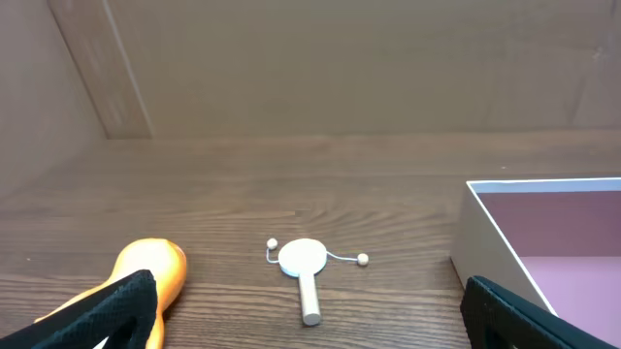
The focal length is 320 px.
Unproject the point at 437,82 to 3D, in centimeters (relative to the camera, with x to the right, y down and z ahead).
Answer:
(21.1, -15.6, 52.7)

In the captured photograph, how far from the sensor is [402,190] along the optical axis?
1.407 ft

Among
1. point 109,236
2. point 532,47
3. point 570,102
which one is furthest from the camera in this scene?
point 570,102

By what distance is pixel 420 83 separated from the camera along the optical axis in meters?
0.532

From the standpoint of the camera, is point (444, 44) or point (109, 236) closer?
point (109, 236)

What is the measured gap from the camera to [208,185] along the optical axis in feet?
1.564

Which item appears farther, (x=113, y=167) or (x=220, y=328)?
(x=113, y=167)

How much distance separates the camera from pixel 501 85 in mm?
516

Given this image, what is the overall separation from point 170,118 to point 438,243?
1.779 ft

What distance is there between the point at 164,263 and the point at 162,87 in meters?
0.436

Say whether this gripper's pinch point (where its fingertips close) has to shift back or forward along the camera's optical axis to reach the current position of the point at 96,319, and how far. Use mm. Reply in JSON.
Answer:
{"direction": "back", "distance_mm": 26}

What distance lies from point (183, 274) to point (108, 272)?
121mm

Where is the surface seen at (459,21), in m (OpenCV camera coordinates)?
(0.225, -0.234, 0.476)

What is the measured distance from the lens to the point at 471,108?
542 mm

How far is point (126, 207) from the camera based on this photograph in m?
0.441

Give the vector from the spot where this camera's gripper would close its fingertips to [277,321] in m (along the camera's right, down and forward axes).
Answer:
(-0.028, 0.093, 0.177)

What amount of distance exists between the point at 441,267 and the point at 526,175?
9.10 inches

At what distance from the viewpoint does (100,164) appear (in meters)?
0.568

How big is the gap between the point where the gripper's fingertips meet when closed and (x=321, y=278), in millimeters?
226

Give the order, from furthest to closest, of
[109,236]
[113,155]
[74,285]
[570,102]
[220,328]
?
[113,155] > [570,102] > [109,236] > [74,285] > [220,328]

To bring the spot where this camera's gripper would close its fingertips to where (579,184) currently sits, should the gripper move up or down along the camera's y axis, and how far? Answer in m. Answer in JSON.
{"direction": "up", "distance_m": 0.026}

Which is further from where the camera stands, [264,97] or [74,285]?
[264,97]

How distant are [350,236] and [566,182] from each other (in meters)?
0.207

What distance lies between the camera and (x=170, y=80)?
0.585 meters

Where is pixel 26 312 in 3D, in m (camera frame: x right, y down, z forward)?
(-0.273, 0.132, 0.300)

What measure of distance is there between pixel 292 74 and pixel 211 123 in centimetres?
19.5

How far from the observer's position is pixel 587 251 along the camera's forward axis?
0.303 m
